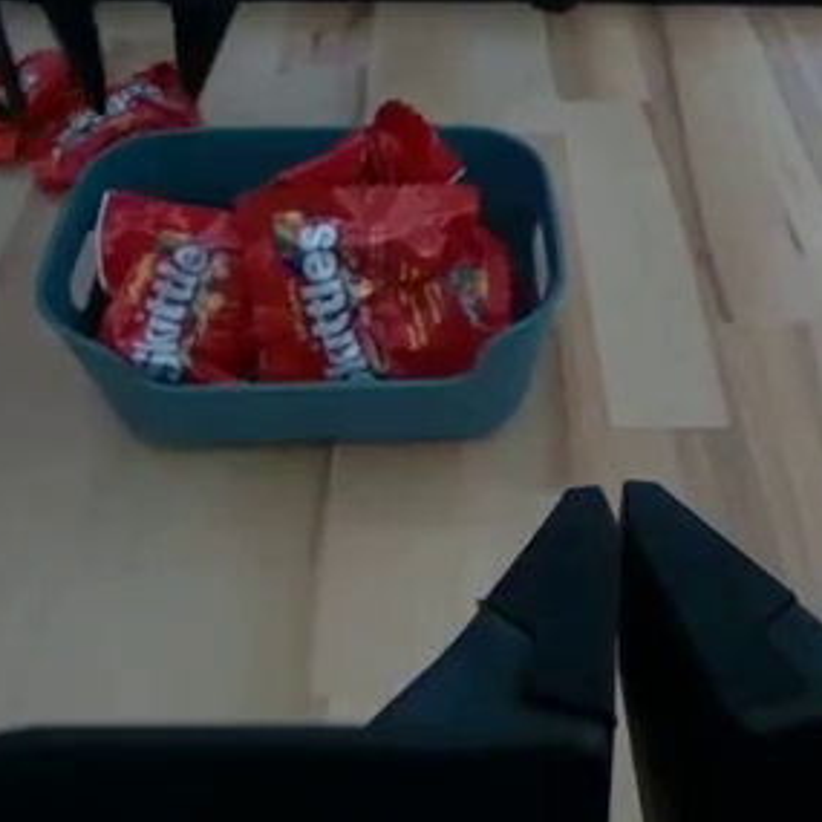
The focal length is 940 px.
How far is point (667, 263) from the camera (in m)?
0.377
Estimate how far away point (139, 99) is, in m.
0.419
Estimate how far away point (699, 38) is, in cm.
50.5
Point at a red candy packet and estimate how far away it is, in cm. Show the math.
Position in the image: (148, 108)
Opposite edges: (36, 165), (181, 93)
Apparent span = √((181 - 36)² + (165 - 93)²) = 162 px
True span ≈ 7.0 cm
Distance = focal length × true span / apparent span = 940 × 7.0 / 162 = 40.6 cm
